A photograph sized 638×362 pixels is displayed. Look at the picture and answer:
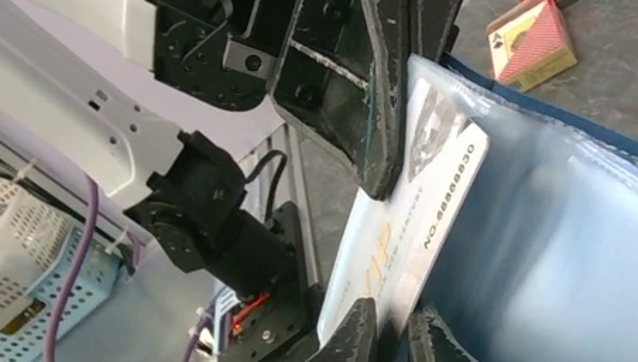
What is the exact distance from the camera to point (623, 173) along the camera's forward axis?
0.11 meters

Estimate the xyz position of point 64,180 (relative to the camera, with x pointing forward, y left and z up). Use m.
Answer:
(0.844, 0.326, -0.002)

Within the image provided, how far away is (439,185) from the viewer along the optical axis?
13.1cm

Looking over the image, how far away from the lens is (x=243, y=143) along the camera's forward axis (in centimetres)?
85.0

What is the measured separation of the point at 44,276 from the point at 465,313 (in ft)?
2.54

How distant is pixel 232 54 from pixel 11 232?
2.182 ft

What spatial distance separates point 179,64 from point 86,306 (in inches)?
23.27

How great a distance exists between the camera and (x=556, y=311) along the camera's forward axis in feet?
0.38

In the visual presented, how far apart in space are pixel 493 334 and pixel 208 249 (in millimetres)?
395

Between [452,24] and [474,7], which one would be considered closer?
[452,24]

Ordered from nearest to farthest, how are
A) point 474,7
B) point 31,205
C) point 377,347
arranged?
point 377,347, point 474,7, point 31,205

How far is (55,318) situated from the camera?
1.959 feet

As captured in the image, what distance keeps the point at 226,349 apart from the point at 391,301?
0.43 meters

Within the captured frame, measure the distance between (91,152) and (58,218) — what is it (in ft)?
1.40

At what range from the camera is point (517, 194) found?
13.0cm

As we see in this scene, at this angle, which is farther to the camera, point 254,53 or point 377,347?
point 254,53

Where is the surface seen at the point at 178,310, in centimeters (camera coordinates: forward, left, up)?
(67.2, 14.9, -14.1)

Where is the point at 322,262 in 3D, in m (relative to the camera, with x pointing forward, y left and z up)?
(0.536, -0.004, -0.072)

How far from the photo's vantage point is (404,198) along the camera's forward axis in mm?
152

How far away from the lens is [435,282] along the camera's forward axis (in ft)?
0.48

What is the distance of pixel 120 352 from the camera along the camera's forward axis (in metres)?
0.71

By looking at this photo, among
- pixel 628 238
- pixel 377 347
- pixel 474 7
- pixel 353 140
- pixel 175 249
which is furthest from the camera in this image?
pixel 474 7
